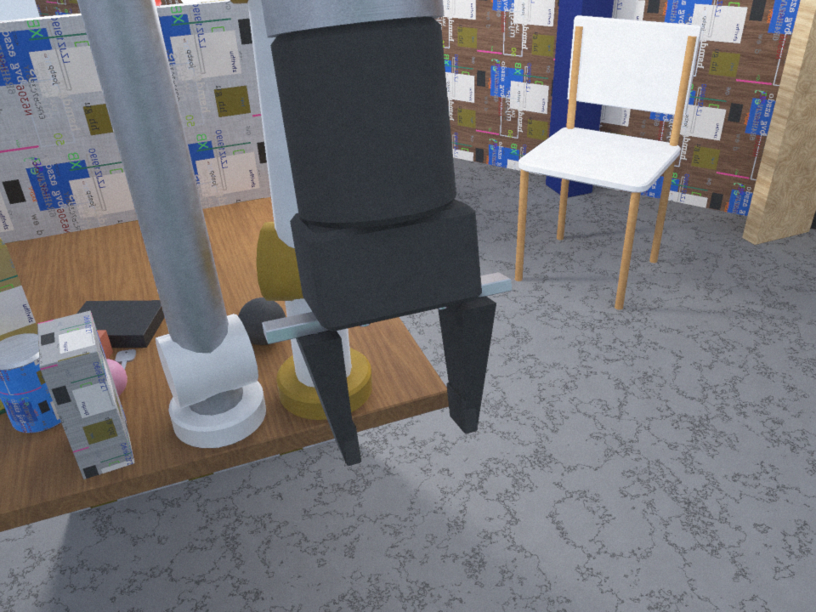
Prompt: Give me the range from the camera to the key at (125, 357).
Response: The key at (125, 357) sits about 103.5 cm away.

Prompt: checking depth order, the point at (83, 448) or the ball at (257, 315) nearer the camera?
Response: It's the point at (83, 448).

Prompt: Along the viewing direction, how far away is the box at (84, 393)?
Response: Depth: 78.2 cm.

